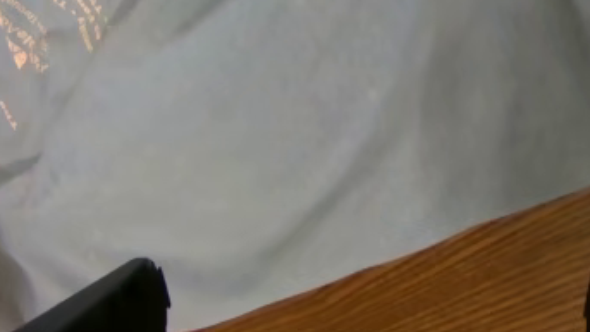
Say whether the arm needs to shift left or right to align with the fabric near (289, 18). Left.
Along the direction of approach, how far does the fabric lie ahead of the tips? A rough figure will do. Roughly 112 millimetres.
